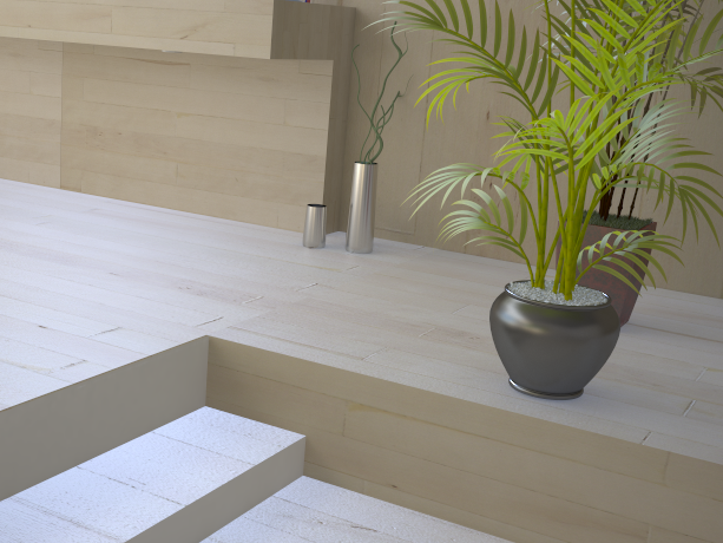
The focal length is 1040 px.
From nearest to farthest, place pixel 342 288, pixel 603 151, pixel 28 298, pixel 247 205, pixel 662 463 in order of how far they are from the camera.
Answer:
1. pixel 662 463
2. pixel 603 151
3. pixel 28 298
4. pixel 342 288
5. pixel 247 205

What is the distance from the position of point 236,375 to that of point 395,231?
138 centimetres

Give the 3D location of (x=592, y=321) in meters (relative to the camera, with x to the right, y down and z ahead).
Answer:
(0.44, 0.10, 2.06)

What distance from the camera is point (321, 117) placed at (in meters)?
3.53

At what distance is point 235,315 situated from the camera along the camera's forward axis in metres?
2.54

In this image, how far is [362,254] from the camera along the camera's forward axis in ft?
11.1

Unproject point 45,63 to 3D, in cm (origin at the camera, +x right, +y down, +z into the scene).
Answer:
(-125, -83, 405)

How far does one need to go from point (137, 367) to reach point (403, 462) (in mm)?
587

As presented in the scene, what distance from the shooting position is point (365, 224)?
335cm

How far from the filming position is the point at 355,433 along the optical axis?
7.31 feet

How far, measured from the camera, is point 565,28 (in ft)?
7.19

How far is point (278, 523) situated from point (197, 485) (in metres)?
0.19

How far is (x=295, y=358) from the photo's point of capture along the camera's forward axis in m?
2.27

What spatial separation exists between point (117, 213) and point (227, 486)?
1915 mm

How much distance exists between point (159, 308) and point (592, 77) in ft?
3.85

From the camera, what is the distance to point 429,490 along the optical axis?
2.17 m

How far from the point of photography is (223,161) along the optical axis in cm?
374

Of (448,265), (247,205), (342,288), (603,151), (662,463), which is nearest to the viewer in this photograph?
(662,463)

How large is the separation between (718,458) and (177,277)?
4.96ft

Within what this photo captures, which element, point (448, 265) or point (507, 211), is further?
point (448, 265)

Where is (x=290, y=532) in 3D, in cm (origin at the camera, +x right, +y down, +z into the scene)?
(-14, 51, 204)

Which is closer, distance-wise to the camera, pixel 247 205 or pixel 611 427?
pixel 611 427

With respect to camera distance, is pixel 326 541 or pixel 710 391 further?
pixel 710 391
